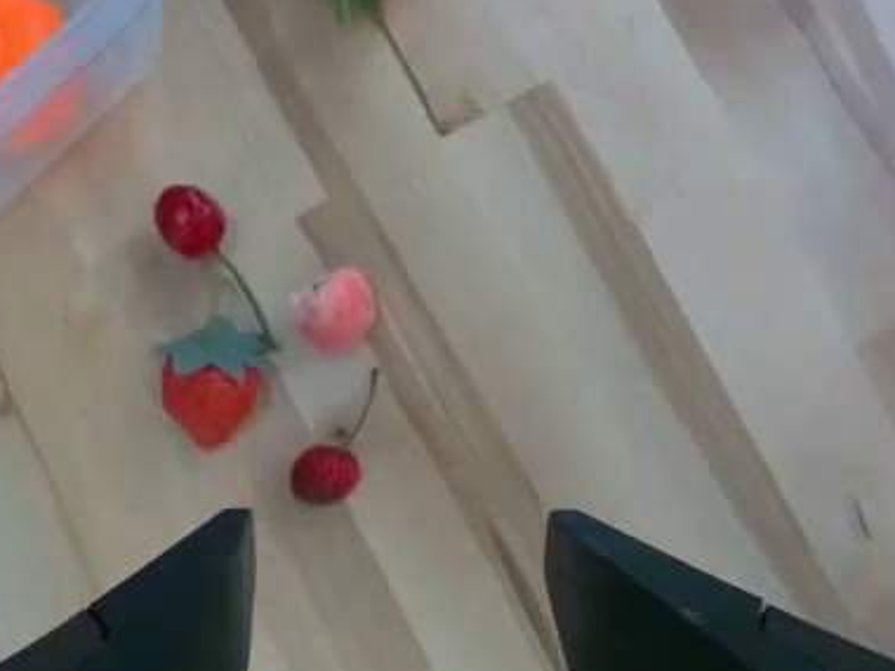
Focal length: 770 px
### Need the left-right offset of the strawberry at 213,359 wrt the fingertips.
It comes to 5.3 centimetres to the left.

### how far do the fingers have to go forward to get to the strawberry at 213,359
The strawberry at 213,359: 13.5 centimetres.

